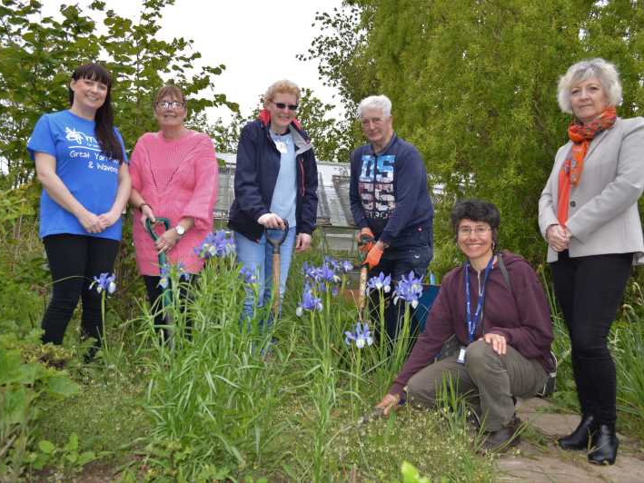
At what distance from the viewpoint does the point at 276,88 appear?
4181 millimetres

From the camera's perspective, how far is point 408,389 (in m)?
3.46

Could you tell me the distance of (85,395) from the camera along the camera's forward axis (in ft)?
10.5

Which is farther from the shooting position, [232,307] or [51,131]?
[51,131]

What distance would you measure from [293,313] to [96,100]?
215 cm

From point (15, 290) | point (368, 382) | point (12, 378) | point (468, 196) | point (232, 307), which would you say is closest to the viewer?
point (12, 378)

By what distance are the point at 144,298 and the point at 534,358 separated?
2868 millimetres

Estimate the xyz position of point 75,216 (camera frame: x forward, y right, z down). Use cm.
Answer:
(366, -134, -14)

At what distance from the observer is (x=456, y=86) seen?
5.79 meters

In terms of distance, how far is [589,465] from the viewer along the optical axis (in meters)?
3.14

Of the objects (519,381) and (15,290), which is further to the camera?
(15,290)

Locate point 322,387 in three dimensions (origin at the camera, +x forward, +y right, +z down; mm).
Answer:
(2881, 0, 625)

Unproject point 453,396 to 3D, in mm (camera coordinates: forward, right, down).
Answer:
(3233, 634, 746)

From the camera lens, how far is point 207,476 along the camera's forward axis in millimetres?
2482

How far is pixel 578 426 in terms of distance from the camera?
348cm

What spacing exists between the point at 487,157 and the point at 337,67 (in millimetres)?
16798

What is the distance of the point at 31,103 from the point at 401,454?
348 cm

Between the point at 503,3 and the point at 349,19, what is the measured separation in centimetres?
1679

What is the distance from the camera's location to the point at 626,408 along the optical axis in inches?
151

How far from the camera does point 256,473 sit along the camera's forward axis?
8.60 feet

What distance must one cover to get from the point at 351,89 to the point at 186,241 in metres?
17.6

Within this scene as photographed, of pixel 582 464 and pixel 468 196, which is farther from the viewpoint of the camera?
pixel 468 196

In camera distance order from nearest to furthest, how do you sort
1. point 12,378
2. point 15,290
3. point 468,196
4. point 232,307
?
1. point 12,378
2. point 232,307
3. point 15,290
4. point 468,196
